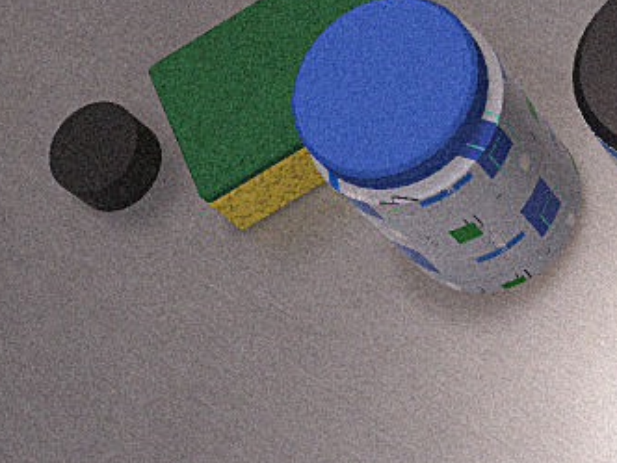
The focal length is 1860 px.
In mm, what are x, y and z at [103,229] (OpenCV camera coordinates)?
(-90, -1, 837)

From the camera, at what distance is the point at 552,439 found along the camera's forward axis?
713mm

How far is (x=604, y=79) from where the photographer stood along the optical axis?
0.634 metres

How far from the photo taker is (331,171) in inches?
25.97

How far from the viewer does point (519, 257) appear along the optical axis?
0.717 meters

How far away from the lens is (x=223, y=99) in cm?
78.8

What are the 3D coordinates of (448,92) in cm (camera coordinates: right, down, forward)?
(4.9, -4.8, 64.2)

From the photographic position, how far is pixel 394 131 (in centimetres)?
64.6

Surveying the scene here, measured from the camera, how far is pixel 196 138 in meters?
0.787

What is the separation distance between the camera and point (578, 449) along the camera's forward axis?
70.7 centimetres

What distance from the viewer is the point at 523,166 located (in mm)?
680
